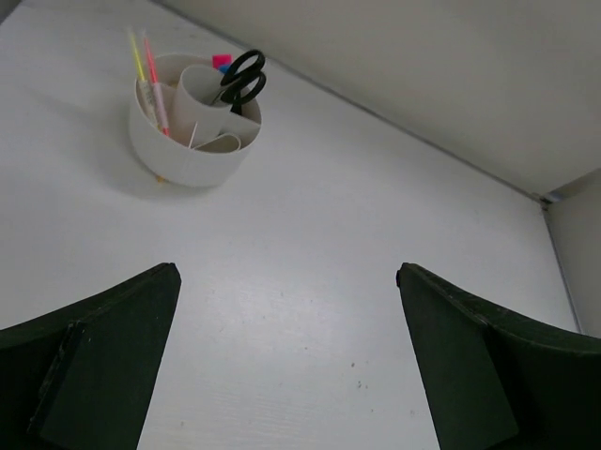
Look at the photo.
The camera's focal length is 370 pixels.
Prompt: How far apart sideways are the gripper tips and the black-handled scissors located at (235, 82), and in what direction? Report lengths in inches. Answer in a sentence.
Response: The left-right offset of the black-handled scissors located at (235, 82) with respect to the end effector is 2.7 in left.

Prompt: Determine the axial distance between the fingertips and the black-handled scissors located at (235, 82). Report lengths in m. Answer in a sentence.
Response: Ignoring sideways offset, the black-handled scissors located at (235, 82) is ahead of the fingertips along the gripper's axis by 0.305 m.

